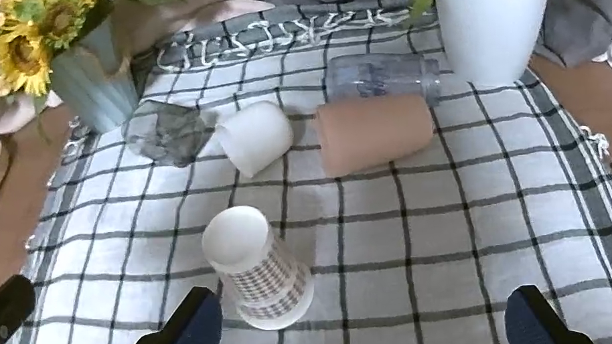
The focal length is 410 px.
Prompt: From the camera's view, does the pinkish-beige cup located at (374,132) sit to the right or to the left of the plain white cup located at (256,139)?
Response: right

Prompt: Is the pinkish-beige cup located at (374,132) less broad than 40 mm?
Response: no

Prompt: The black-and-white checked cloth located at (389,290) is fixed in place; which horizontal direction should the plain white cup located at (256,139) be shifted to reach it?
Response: right

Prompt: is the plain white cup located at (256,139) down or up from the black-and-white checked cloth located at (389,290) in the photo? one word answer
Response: up

